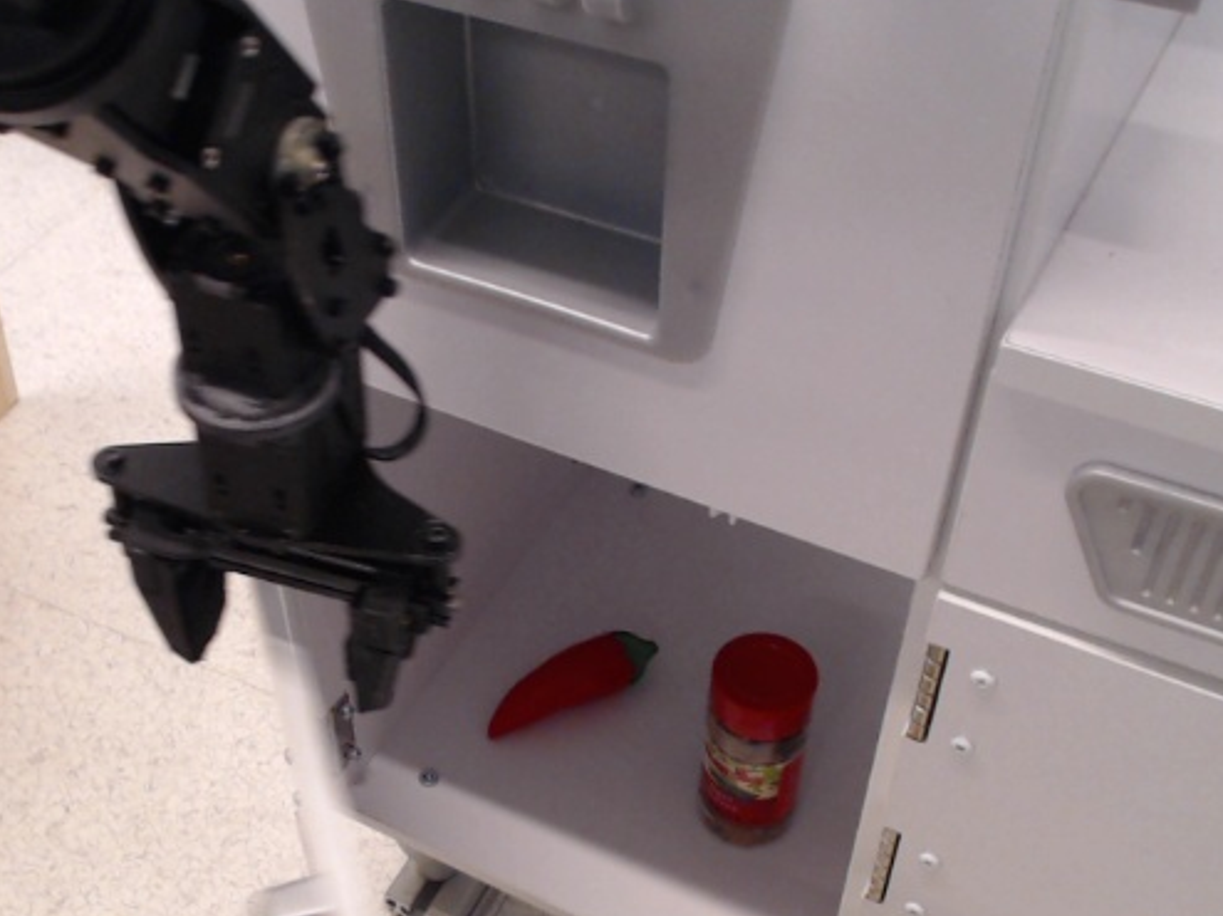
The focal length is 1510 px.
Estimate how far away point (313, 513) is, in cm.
38.9
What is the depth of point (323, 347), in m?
0.349
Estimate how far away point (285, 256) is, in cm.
34.0
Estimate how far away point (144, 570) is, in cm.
41.5
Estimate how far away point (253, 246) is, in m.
0.342
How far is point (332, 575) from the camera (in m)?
0.407
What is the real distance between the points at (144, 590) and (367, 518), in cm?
7.2
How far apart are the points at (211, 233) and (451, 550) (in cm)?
10.0
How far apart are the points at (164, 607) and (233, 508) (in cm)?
5.2
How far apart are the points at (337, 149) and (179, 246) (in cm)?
5.4
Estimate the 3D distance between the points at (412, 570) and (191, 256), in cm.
10.3
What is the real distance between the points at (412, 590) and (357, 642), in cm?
2.2
